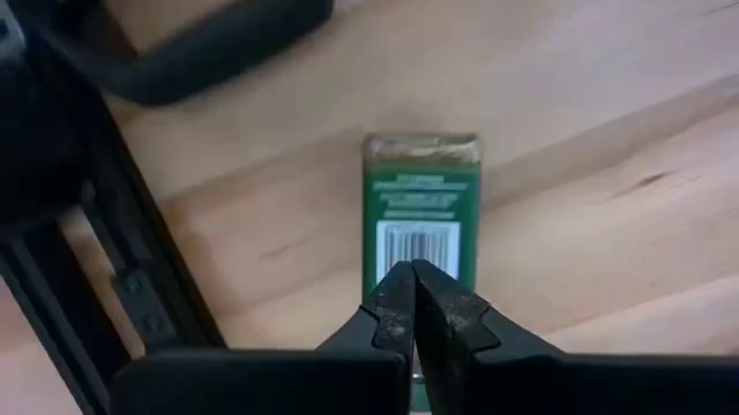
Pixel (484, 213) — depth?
173 mm.
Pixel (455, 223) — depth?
135 mm.
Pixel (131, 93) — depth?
141 mm.
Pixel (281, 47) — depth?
144 mm.
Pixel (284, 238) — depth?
183 mm.
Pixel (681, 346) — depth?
179 mm.
